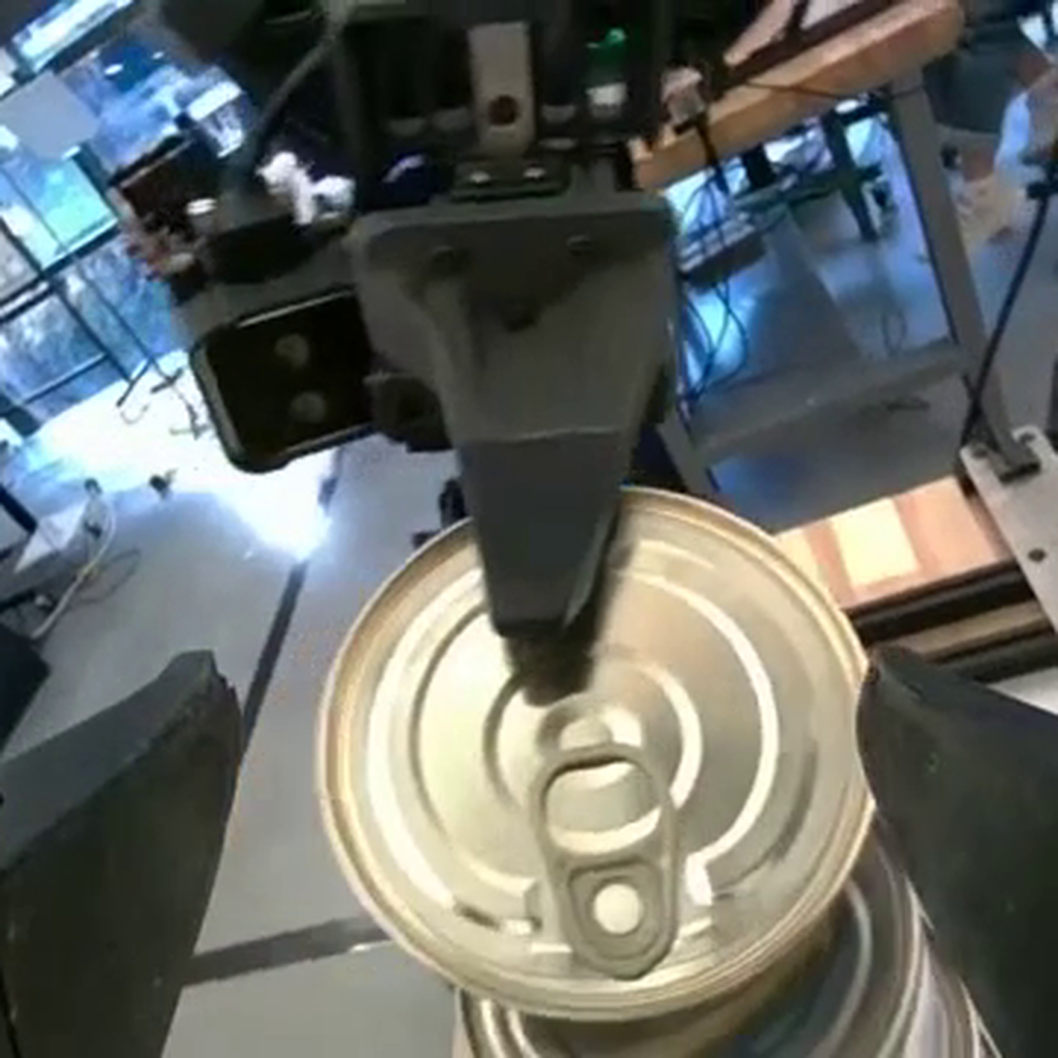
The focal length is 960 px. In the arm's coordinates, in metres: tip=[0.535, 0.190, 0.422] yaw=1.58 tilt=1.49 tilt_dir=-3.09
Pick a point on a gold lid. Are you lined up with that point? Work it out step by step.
Gold lid: pixel (454, 771)
Spot straight below the gripper: (703, 927)
Error right in the image ≈ -0.025 m
Error up in the image ≈ 0.023 m
Image right, in the arm's axes = (cos(yaw), sin(yaw)) = (cos(1.58), sin(1.58)) = (-0.009, 1.000)
Image up, in the arm's axes = (-sin(yaw), cos(yaw)) = (-1.000, -0.009)
Move = error right × image right + error up × image up = -0.025 × (-0.009, 1.000) + 0.023 × (-1.000, -0.009) = (-0.023, -0.025) m
Goal = tip + move = (0.535, 0.190) + (-0.023, -0.025) = (0.512, 0.165) m
Distance to move = √((-0.023)² + (-0.025)²) = 0.034 m
Lined up (within 0.02 m)? 0.034 ≥ 0.02, so no
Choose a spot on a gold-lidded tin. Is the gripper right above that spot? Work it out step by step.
Gold-lidded tin: pixel (586, 780)
Spot straight below the gripper: (703, 927)
Error right in the image ≈ -0.008 m
Error up in the image ≈ 0.020 m
Image right, in the arm's axes = (cos(yaw), sin(yaw)) = (cos(1.58), sin(1.58)) = (-0.009, 1.000)
Image up, in the arm's axes = (-sin(yaw), cos(yaw)) = (-1.000, -0.009)
Move = error right × image right + error up × image up = -0.008 × (-0.009, 1.000) + 0.020 × (-1.000, -0.009) = (-0.020, -0.008) m
Goal = tip + move = (0.535, 0.190) + (-0.020, -0.008) = (0.515, 0.182) m
Distance to move = √((-0.020)² + (-0.008)²) = 0.022 m
Lined up (within 0.02 m)? 0.022 ≥ 0.02, so no
